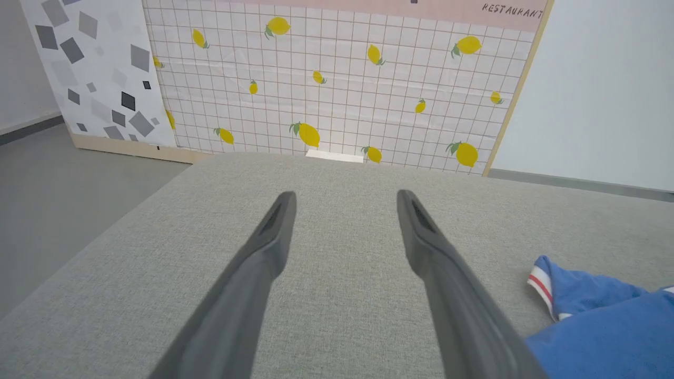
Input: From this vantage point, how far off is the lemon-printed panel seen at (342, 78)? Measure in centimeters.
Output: That's 80.3 centimeters.
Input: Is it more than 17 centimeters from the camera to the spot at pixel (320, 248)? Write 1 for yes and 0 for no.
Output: 1
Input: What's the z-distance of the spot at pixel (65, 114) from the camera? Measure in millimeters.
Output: Roughly 998 millimeters from the viewpoint.
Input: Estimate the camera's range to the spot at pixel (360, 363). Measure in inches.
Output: Its depth is about 7.1 inches.
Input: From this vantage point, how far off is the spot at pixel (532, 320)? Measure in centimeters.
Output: 21.3 centimeters or so.
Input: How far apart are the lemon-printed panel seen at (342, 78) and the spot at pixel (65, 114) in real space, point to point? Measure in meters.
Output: ~1.133 meters
